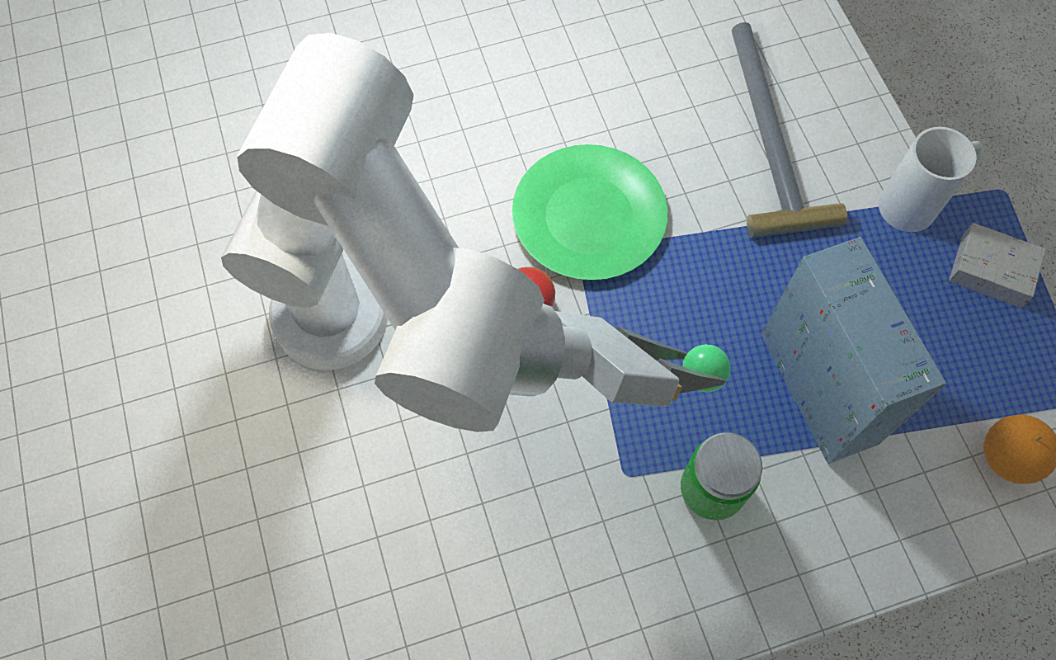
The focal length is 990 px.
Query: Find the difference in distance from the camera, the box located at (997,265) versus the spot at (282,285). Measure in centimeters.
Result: 19.2 centimeters
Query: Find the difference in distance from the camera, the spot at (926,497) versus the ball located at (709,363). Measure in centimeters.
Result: 16.0 centimeters
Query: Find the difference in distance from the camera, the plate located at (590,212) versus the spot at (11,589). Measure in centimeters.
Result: 16.6 centimeters
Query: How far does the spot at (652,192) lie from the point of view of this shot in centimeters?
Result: 115.5 centimeters
